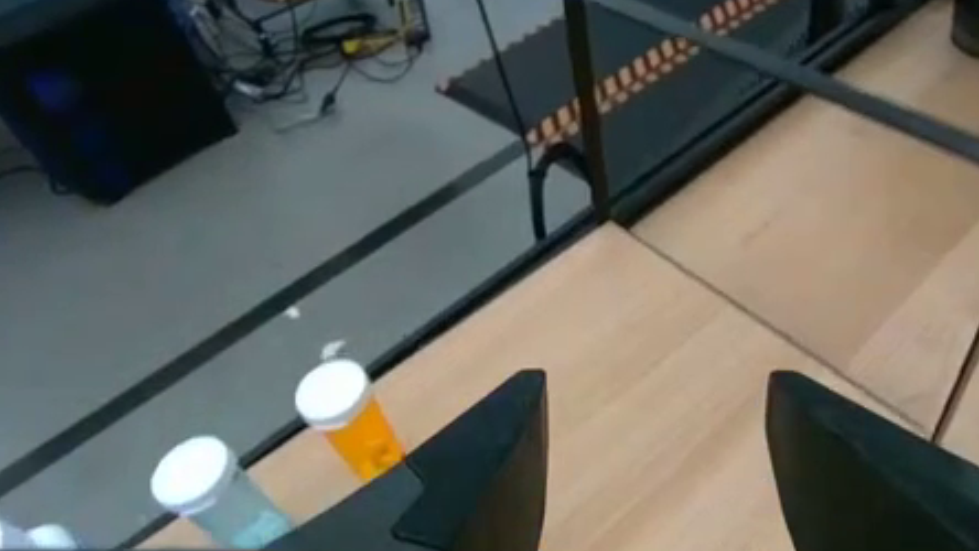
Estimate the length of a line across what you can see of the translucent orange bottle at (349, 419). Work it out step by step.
Physical span ≈ 2.1 cm
Endpoints: (324, 432), (377, 406)
Span in the image = √((377 - 324)² + (432 - 406)²) = 59 px
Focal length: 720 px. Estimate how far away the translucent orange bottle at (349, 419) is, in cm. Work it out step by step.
Depth = focal length × physical span / span in the image = 720 × 2.1 / 59 = 25.6 cm
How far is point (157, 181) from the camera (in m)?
2.04
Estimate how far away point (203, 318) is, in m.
1.64
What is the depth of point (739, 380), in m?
0.32
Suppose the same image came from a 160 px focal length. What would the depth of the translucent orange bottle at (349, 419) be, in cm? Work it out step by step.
Depth = focal length × physical span / span in the image = 160 × 2.1 / 59 = 5.7 cm
